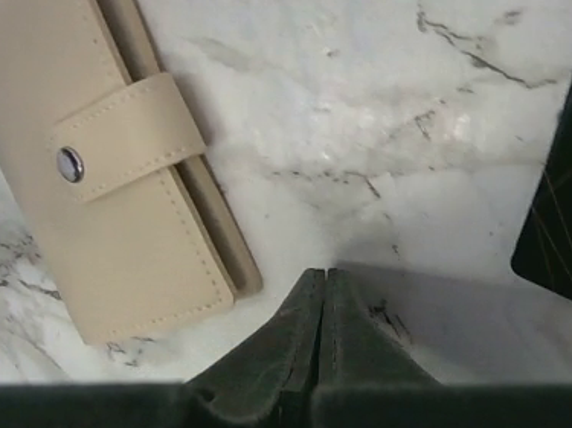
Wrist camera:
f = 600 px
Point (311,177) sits 5.8 in from the camera.
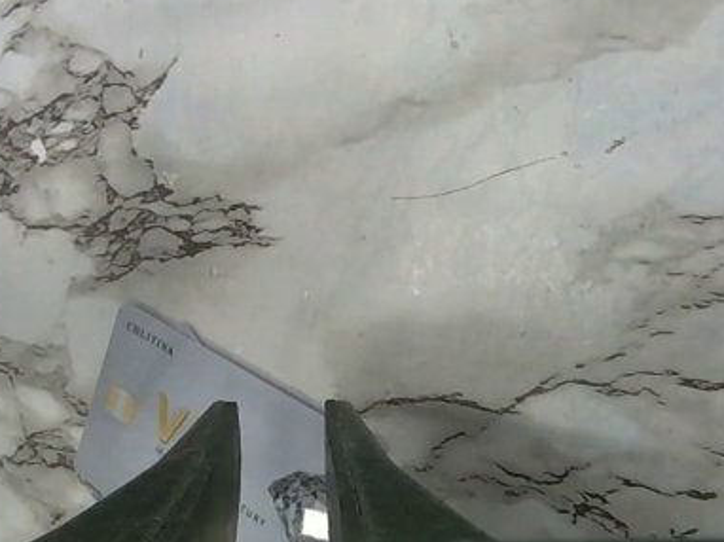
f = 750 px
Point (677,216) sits 5.5 in from the camera.
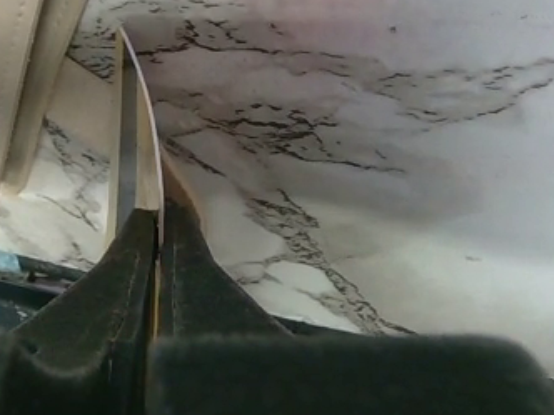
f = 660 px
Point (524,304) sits 6.1 in from the camera.
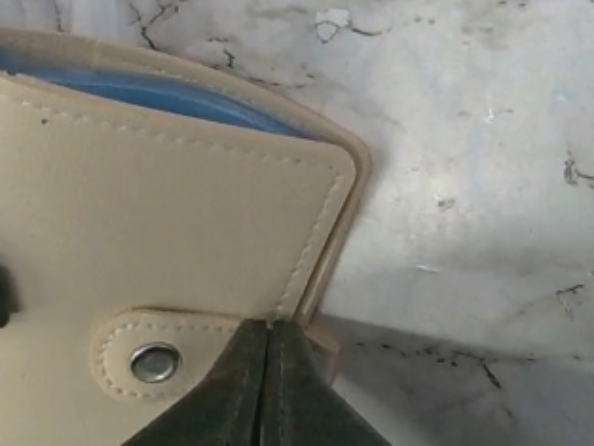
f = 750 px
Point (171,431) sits 3.5 in from the camera.
